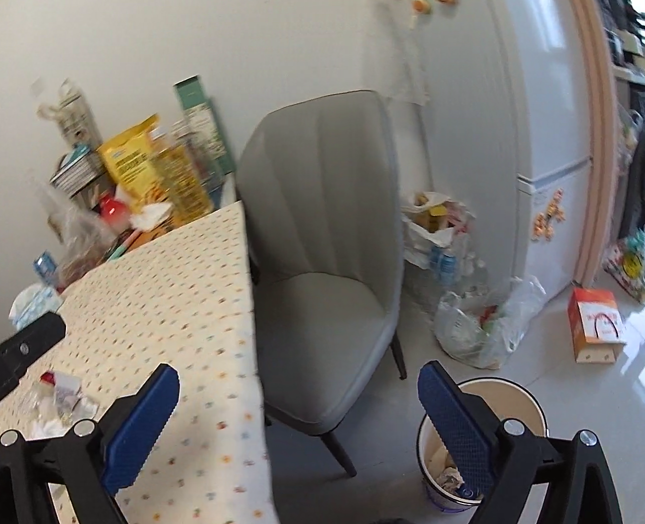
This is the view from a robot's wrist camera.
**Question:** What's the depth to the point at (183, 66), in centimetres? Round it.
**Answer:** 79cm

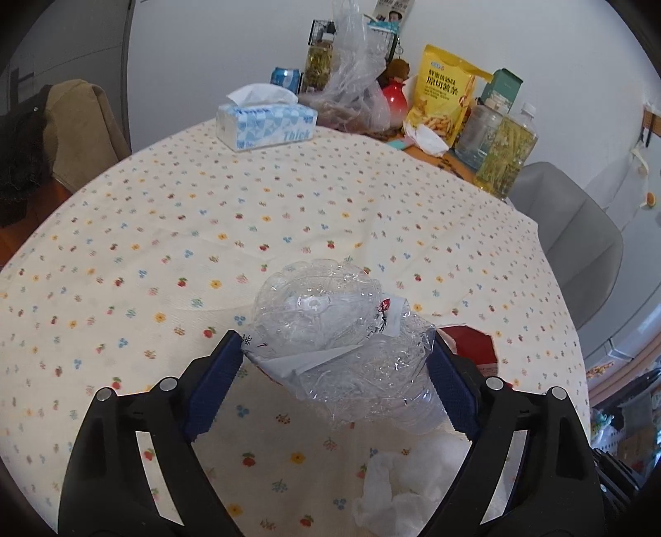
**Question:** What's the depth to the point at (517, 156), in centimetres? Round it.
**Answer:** 37cm

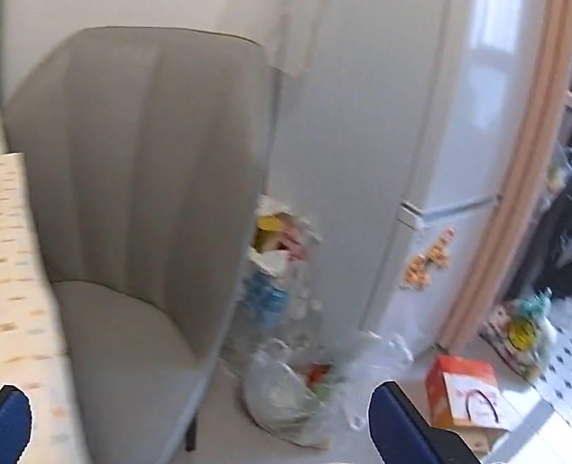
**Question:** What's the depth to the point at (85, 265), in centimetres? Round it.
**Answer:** 73cm

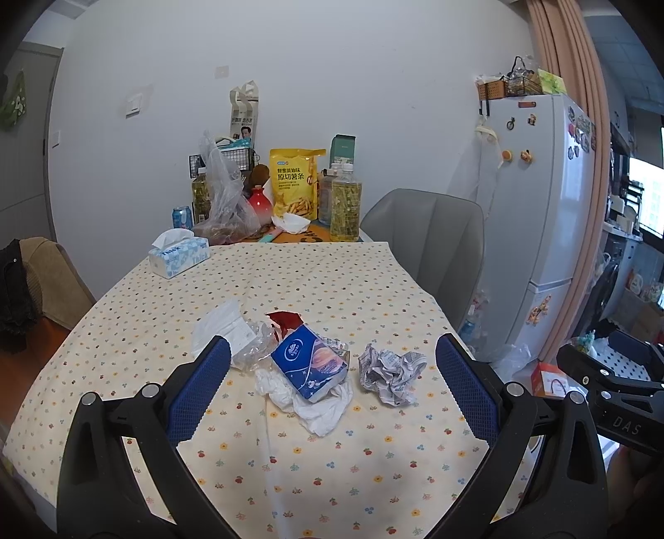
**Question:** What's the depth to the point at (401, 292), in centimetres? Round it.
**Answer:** 48cm

